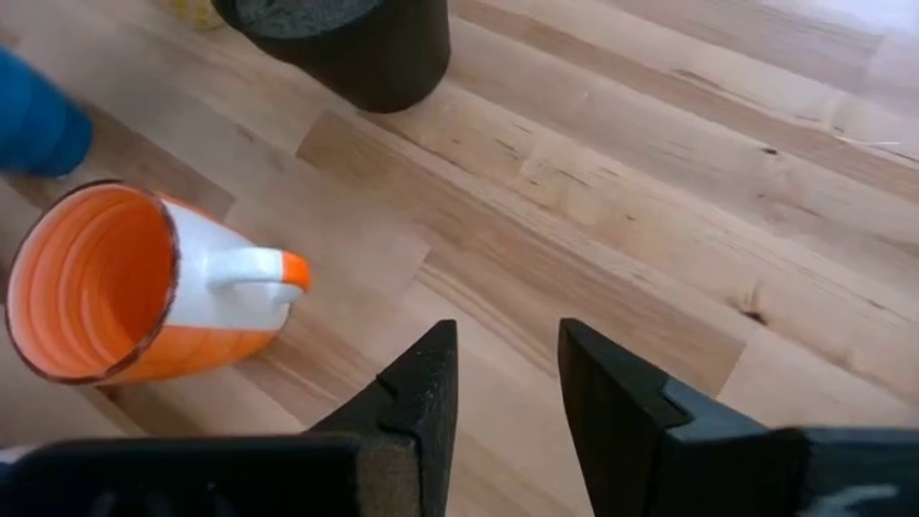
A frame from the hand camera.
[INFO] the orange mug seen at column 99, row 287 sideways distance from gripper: Left by 19cm.
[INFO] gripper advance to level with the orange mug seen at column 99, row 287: 11cm.
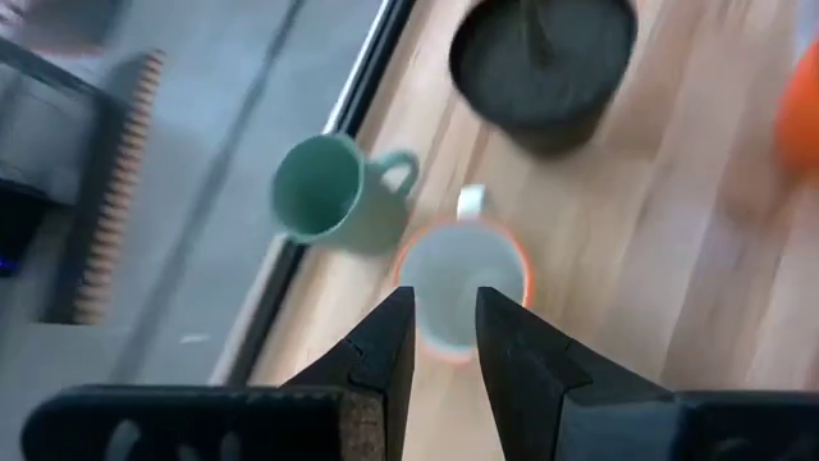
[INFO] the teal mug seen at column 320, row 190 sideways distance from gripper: Left by 9cm.
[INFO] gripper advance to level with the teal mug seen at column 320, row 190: 26cm.
